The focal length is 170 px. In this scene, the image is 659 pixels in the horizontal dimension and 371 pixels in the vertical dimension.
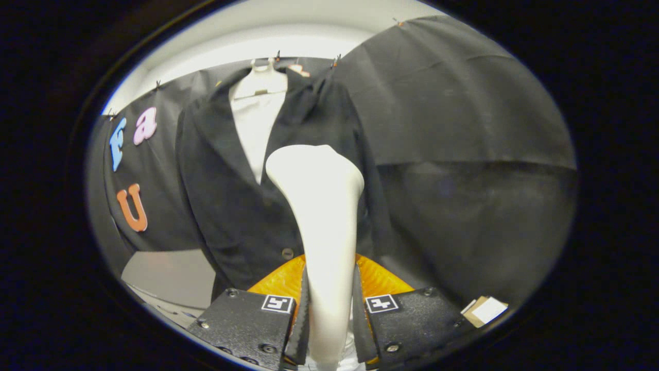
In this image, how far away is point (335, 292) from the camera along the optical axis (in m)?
0.087

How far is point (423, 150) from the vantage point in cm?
46.3

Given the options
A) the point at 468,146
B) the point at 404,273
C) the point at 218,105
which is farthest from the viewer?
the point at 404,273

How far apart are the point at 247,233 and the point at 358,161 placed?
256 mm

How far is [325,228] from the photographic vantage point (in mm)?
116

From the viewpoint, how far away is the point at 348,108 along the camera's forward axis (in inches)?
12.30

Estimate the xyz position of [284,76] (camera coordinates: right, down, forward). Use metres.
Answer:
(-0.107, -0.278, 0.263)

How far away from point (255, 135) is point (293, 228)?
0.641ft

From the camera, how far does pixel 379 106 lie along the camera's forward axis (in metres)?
0.543

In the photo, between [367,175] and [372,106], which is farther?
[372,106]

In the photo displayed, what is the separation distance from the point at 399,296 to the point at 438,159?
49.2 cm

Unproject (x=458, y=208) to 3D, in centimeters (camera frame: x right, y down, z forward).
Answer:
(38.8, 7.1, 40.4)

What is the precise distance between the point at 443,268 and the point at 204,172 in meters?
0.804

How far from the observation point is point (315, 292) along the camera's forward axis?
3.48 inches

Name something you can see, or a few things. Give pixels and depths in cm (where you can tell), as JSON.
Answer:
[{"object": "white hanger", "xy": [263, 78]}, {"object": "white garment steamer", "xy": [319, 216], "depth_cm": 12.0}, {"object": "black jacket", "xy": [227, 206], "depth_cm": 23.2}, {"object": "white shirt", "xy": [256, 131], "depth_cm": 24.6}]

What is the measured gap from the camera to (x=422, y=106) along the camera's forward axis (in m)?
0.406

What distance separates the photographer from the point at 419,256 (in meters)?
0.583

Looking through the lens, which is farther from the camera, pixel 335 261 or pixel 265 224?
pixel 265 224
